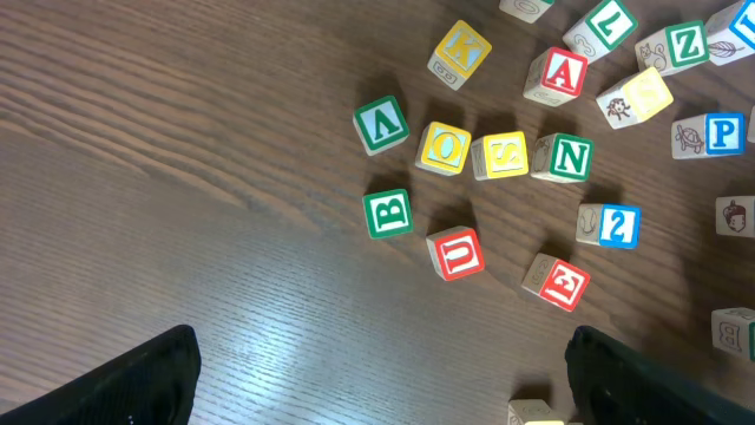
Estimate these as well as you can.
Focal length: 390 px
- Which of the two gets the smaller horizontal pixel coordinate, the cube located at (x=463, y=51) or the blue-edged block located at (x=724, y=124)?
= the cube
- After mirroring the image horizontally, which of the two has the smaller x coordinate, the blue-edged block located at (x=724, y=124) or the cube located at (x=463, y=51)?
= the blue-edged block
